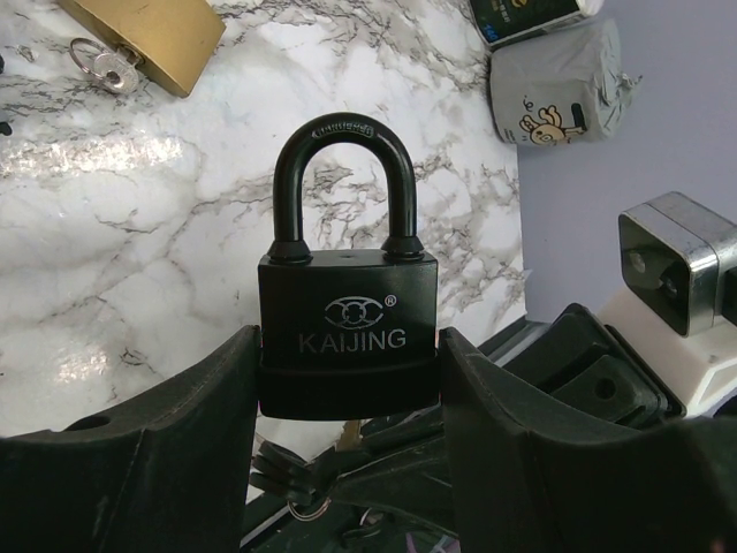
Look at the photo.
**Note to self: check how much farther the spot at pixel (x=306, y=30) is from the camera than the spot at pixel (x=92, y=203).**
The spot at pixel (x=306, y=30) is 9.0cm farther back.

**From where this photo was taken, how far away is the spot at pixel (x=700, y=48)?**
Close to 46.4cm.

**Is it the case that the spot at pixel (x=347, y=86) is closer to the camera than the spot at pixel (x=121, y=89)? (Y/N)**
N

